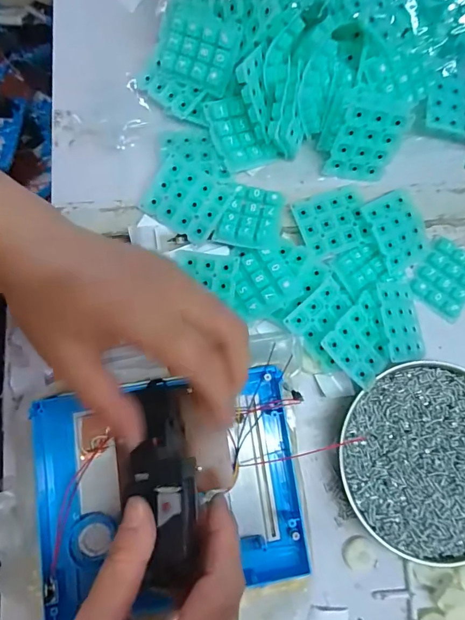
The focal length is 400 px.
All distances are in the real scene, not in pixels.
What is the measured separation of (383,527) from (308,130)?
300mm

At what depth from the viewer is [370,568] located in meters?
0.291

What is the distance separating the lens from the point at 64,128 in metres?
0.334

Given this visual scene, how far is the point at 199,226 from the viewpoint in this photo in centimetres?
31.2

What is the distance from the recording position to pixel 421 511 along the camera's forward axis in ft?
0.900

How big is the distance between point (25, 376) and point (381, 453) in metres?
0.270

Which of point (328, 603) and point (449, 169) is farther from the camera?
point (449, 169)

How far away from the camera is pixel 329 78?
0.309 metres

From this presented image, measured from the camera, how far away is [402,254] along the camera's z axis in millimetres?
322

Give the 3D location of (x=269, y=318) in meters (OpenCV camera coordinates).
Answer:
(0.029, 0.006, 0.310)

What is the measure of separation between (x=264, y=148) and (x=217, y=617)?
0.306 metres

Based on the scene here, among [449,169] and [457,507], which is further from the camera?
[449,169]

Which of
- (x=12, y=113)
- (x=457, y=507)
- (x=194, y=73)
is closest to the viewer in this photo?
(x=457, y=507)

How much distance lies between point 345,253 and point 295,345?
86 mm

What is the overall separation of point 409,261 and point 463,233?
0.061 meters

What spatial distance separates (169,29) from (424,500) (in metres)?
0.395

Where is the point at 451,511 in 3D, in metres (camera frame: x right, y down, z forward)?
(0.150, 0.137, 0.275)

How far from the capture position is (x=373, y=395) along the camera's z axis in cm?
29.8

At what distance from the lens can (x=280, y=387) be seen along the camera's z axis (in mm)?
277

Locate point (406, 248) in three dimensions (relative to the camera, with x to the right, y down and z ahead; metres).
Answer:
(0.140, -0.049, 0.323)

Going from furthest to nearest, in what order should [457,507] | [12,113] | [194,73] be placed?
[12,113]
[194,73]
[457,507]

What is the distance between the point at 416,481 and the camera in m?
0.282
